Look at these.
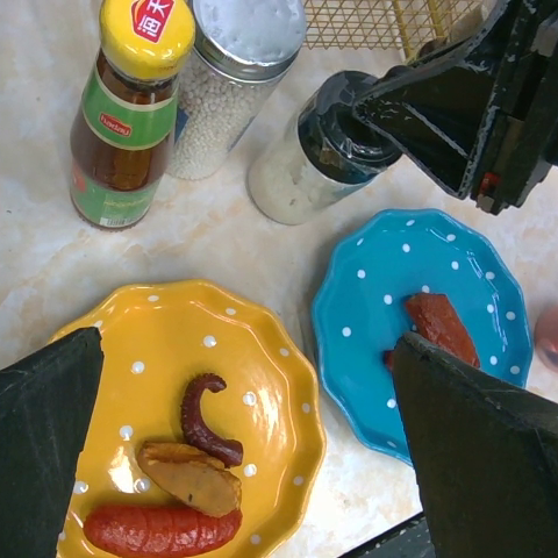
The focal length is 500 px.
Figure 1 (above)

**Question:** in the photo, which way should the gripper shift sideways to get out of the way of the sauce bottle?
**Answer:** right

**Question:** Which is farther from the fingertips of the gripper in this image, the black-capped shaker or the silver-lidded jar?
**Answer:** black-capped shaker

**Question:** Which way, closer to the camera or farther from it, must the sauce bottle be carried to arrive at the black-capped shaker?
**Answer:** farther

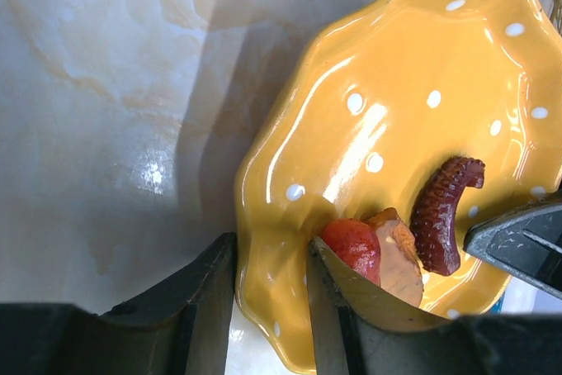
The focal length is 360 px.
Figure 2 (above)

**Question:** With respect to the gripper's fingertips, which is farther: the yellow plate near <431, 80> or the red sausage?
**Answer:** yellow plate

